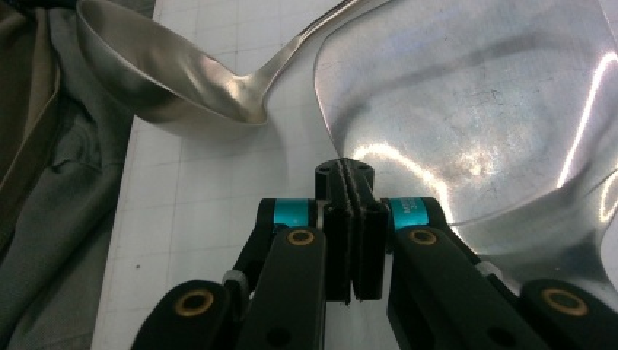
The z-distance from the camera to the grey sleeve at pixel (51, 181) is 8in.
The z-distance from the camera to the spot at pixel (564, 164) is 4in.
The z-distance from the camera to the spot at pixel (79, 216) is 8in.
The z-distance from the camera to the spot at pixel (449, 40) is 6in.
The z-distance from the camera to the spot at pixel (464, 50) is 5in.
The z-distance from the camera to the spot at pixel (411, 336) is 3in.
